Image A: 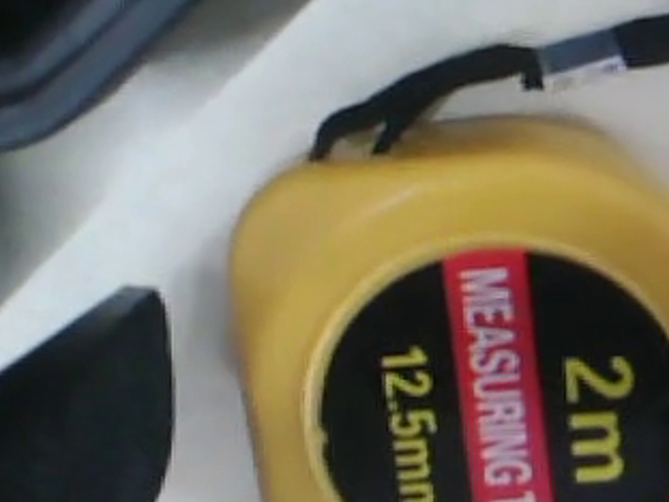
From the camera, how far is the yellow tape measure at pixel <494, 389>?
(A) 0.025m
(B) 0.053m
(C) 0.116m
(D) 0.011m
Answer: C
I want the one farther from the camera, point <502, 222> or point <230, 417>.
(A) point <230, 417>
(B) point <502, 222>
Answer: A
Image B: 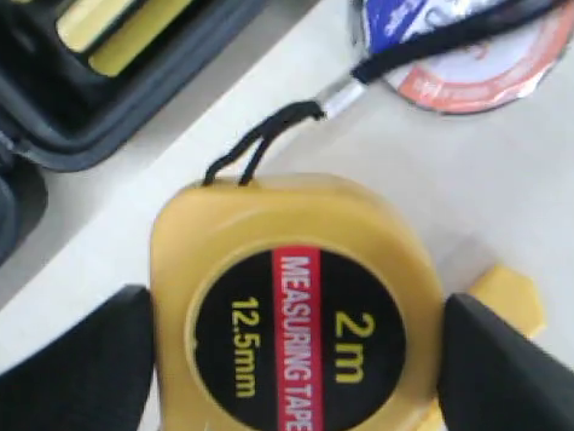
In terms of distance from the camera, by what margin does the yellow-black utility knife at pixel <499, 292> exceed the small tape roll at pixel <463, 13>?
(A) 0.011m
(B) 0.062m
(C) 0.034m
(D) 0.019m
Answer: C
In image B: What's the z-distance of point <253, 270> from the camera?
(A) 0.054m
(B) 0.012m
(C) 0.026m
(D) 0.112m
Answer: D
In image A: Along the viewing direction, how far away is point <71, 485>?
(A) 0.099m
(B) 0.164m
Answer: A
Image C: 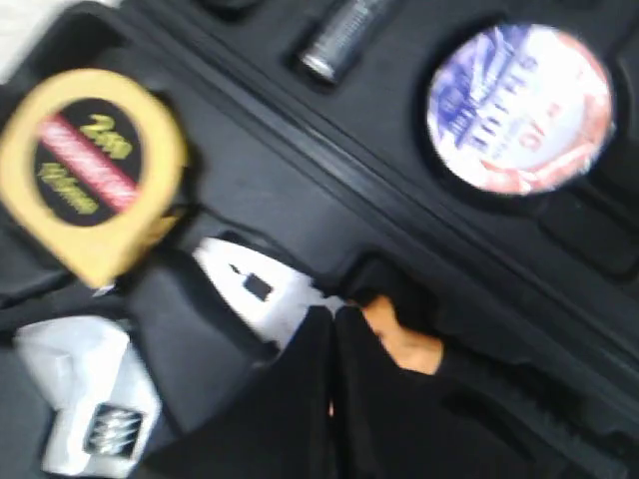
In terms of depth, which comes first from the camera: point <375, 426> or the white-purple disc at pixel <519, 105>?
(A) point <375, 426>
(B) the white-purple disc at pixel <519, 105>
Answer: A
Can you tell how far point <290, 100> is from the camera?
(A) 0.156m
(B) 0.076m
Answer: A
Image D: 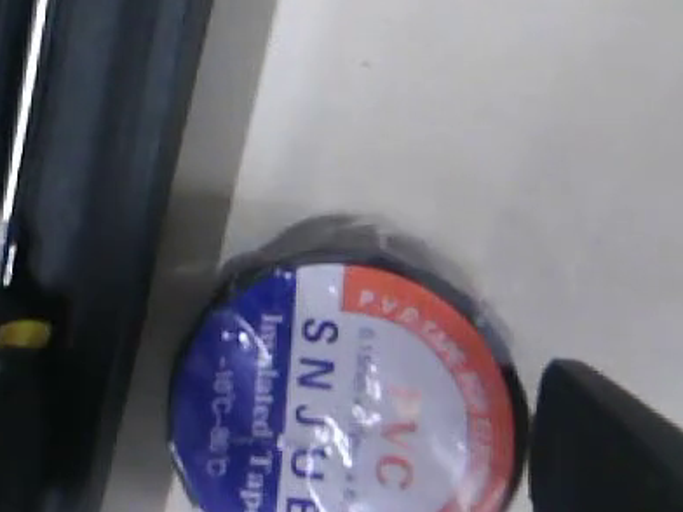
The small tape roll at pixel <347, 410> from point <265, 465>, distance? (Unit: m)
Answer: 0.014m
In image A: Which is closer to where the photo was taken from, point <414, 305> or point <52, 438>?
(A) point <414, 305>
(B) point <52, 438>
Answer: B
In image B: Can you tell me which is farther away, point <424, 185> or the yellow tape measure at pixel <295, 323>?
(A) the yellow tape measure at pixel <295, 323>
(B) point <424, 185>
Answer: B
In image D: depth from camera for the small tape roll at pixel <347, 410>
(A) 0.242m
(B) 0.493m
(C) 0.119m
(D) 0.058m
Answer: C
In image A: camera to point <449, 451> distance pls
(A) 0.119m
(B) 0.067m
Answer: A
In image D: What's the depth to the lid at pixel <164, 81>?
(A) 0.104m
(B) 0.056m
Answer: A
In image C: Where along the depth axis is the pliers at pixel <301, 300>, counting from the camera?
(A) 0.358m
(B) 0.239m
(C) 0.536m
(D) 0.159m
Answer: D
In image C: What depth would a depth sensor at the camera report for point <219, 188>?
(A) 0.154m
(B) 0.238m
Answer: A
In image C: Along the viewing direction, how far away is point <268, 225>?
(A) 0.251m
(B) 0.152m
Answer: B
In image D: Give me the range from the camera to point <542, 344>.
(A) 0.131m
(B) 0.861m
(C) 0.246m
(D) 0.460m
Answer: A
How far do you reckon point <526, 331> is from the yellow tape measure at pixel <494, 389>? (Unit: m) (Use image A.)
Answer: 0.007m
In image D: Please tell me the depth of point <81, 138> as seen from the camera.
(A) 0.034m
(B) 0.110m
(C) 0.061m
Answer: B
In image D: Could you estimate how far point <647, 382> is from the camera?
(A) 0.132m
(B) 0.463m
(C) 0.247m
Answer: A
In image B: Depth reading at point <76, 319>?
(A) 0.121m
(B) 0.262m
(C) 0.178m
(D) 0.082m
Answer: C
